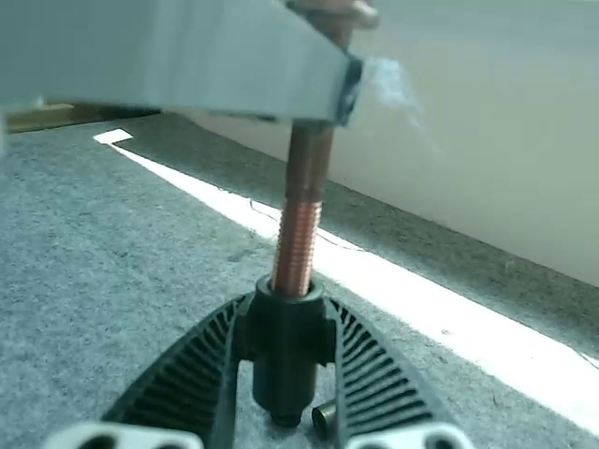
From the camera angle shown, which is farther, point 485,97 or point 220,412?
point 485,97

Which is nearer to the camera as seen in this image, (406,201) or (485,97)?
(485,97)

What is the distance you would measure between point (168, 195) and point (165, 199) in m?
0.014

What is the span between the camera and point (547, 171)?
0.413 meters

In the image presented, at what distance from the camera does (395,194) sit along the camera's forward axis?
51.9 cm

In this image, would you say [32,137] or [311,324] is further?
[32,137]

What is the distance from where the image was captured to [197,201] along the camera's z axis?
46.9 cm

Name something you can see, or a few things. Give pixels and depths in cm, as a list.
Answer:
- black sleeve (284, 348): 11.3 cm

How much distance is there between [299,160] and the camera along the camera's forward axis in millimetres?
102

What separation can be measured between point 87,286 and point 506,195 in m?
0.400

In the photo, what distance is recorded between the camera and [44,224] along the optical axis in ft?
1.287

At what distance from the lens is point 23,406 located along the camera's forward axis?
0.231 m

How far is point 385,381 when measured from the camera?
0.088m

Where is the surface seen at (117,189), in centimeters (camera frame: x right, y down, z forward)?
(-21.5, -4.0, 47.1)

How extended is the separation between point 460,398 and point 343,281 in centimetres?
13.4

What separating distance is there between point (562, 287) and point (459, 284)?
0.344ft

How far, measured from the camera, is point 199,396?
8.4 cm

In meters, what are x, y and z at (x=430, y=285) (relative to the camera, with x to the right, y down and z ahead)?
(0.108, 0.055, 0.379)
